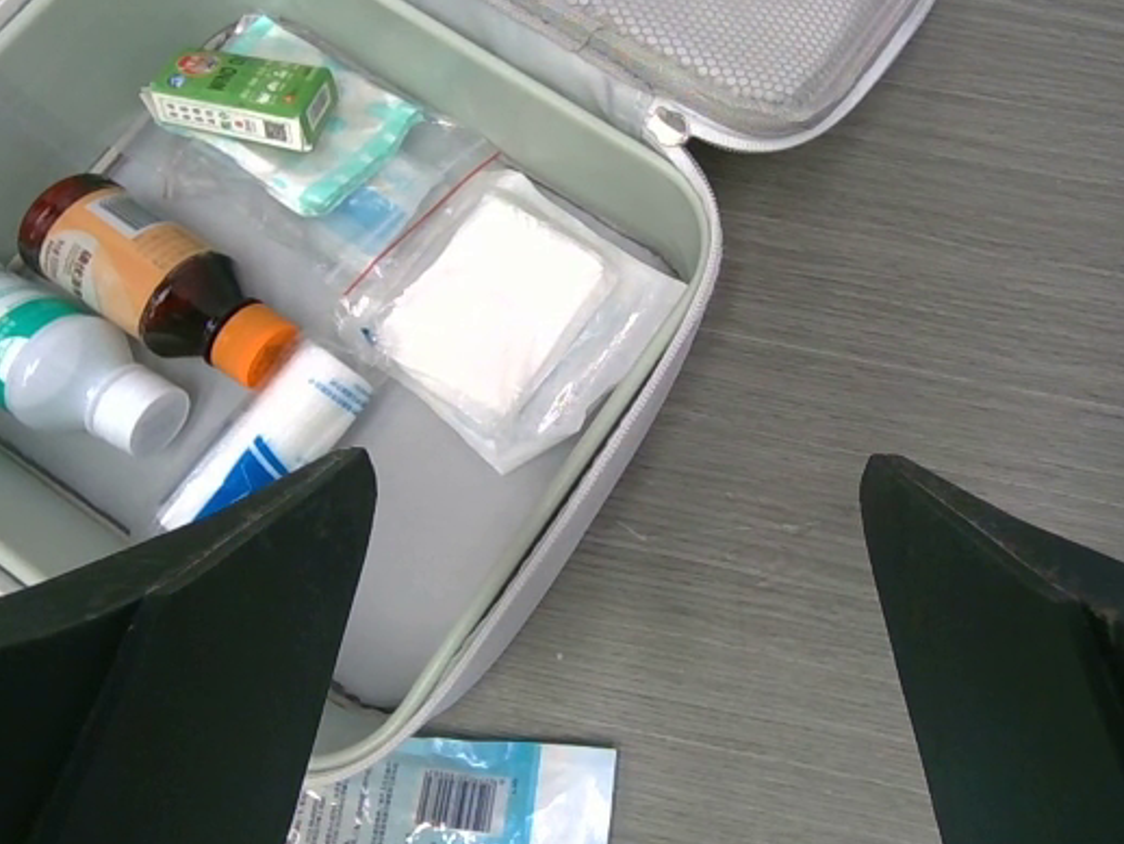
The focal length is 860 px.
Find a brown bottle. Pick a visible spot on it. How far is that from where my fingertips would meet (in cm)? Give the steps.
Where the fingertips would meet: pixel (613, 472), depth ≈ 14.9 cm
Brown bottle: pixel (133, 263), depth ≈ 29.8 cm
Forward = object depth − fingertip depth = 29.8 − 14.9 = 14.9 cm
Right of the fingertips ≈ -17.2 cm
Down from the fingertips ≈ -5.5 cm
Distance = √(forward² + right² + down²) = √(14.9² + (-17.2)² + (-5.5)²) = 23.4 cm
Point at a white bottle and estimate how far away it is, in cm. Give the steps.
Position in the image: (22, 348)
Opposite edges: (19, 421), (80, 308)
Size in pixels = √((80 − 19)² + (421 − 308)²) = 128 px
True size ≈ 4.4 cm
Distance from the camera = focal length × true size ÷ size in pixels = 860 × 4.4 ÷ 128 = 29.6 cm
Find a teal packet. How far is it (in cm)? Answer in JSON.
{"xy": [448, 810], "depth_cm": 29.4}
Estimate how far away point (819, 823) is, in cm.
30.3
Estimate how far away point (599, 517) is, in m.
0.328
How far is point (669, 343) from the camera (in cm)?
27.4
